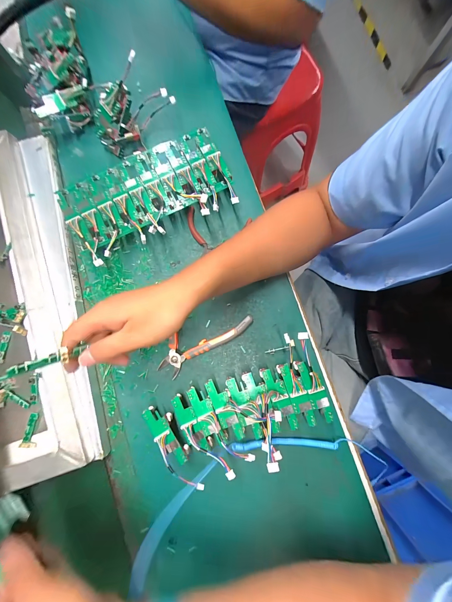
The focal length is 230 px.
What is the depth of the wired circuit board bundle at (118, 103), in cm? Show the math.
Edge pixels: (165, 87), (110, 151)
Actual size ~ 13.7 cm
Size in pixels = sqrt((165 - 110)**2 + (151 - 87)**2) = 84 px
Depth = focal length * actual size / size in pixels = 230 * 13.7 / 84 = 37.5 cm
